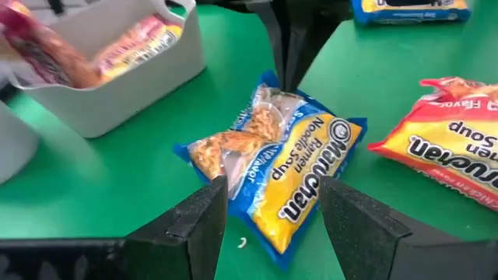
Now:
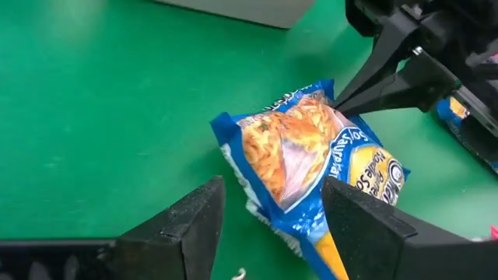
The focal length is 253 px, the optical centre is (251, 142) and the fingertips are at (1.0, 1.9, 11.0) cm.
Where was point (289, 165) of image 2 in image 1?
[228, 167]
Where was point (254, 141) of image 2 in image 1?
[201, 156]
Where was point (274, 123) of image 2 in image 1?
[218, 140]
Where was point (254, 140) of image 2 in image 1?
[201, 155]
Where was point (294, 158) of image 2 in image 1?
[231, 161]
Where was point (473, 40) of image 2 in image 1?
out of view
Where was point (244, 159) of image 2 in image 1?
[199, 169]
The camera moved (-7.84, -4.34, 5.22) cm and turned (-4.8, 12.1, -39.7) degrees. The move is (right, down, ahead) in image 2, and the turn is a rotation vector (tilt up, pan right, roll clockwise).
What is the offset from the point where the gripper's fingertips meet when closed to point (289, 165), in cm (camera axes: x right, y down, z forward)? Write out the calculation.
Match in image 1: (228, 167)
Lens distortion: small
Corrected for the turn = (228, 167) rotated by (4.8, -12.1, 39.7) degrees = (172, 108)
Parallax in x = 172 − 289 = -117 px
Pixels from centre = 172 − 251 = -79 px
Depth = (focal length × move right − pixels from centre × move ahead) ÷ parallax = (253 × (-7.84) − (-79) × 5.22) ÷ (-117) = (-1983.52 − (-412.38)) ÷ (-117) = -1571.14 ÷ (-117) = 13.4 cm
Right of the camera = (x − centre x) × depth ÷ focal length = (289 − 251) × 13.4 ÷ 253 = 2.0 cm
Down from the camera = (y − centre y) × depth ÷ focal length = (165 − 142) × 13.4 ÷ 253 = 1.2 cm
Offset = (right, down, depth) − fingertips = (2.0, 1.2, 13.4) − (1.0, 1.9, 11.0) = (1.0, -0.7, 2.4) cm
Between the fingers? no
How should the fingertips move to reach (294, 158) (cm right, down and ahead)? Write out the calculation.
Match in image 1: (231, 161)
Lens distortion: small
Corrected for the turn = (231, 161) rotated by (4.8, -12.1, 39.7) degrees = (179, 105)
Parallax in x = 179 − 294 = -115 px
Pixels from centre = 179 − 251 = -72 px
Depth = (focal length × move right − pixels from centre × move ahead) ÷ parallax = (253 × (-7.84) − (-72) × 5.22) ÷ (-115) = (-1983.52 − (-375.84)) ÷ (-115) = -1607.68 ÷ (-115) = 14.0 cm
Right of the camera = (x − centre x) × depth ÷ focal length = (294 − 251) × 14.0 ÷ 253 = 2.4 cm
Down from the camera = (y − centre y) × depth ÷ focal length = (158 − 142) × 14.0 ÷ 253 = 0.9 cm
Offset = (right, down, depth) − fingertips = (2.4, 0.9, 14.0) − (1.0, 1.9, 11.0) = (1.4, -1.0, 3.0) cm
Between the fingers? no
